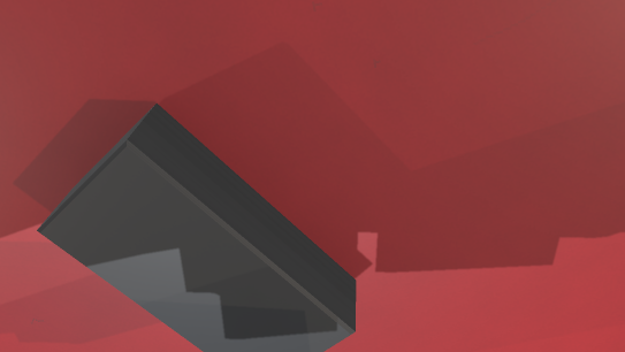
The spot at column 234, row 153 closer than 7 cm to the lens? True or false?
false

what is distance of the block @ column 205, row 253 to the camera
I'd say 14.2 cm.

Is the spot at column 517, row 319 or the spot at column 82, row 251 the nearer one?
Pretty sure it's the spot at column 82, row 251.

